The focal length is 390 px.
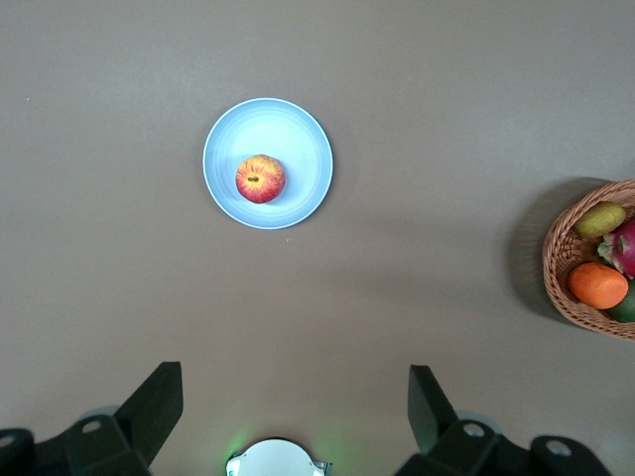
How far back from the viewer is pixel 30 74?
58.0 centimetres

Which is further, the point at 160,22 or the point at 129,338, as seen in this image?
the point at 129,338

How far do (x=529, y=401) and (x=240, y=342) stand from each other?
1.805 feet

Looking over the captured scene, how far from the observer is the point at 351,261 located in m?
0.653

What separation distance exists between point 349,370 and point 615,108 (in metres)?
0.614

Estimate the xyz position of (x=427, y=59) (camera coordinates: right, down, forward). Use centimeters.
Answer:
(16.2, -27.8, 58.2)

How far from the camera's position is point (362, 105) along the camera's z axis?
59.6cm

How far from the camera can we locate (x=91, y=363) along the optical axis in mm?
690

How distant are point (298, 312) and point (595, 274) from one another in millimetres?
479

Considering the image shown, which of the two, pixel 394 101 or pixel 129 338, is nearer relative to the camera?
pixel 394 101

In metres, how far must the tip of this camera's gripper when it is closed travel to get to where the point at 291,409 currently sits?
0.607

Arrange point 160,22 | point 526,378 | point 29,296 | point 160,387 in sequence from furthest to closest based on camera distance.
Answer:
point 526,378 → point 29,296 → point 160,22 → point 160,387

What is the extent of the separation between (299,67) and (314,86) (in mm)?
35

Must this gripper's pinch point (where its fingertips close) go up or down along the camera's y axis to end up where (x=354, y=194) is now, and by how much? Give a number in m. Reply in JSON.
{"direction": "up", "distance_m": 0.139}

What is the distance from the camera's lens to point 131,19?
564 millimetres

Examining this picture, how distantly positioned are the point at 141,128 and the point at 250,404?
1.690 feet

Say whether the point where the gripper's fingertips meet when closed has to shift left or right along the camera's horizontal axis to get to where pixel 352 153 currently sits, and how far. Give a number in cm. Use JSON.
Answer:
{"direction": "right", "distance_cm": 6.1}

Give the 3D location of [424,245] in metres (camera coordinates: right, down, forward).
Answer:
(0.174, 0.005, 0.648)

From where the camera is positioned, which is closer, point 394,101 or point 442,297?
point 394,101

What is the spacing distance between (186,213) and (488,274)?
522mm

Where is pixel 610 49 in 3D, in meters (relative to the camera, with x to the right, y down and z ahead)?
(0.442, -0.295, 0.582)

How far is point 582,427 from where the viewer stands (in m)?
0.732

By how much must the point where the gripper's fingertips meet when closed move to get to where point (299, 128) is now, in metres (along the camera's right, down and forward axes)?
(-0.023, -0.237, 0.427)

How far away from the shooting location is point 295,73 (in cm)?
58.4

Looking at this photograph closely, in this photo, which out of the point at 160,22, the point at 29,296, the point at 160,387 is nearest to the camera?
the point at 160,387

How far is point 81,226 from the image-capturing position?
0.633 metres

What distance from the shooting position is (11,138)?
1.969 ft
